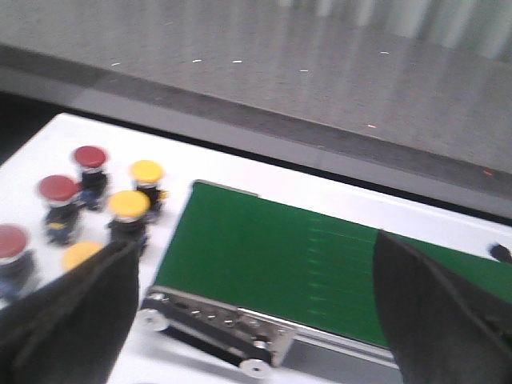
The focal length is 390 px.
**If the gripper must avoid moving toward the red button @ [13, 238], should it shift left or right in the camera image?**
Right.

**Taking x to grow rightward, would the offset dx = x_centre - x_object for the red button @ [13, 238] be positive or negative?**
Positive.

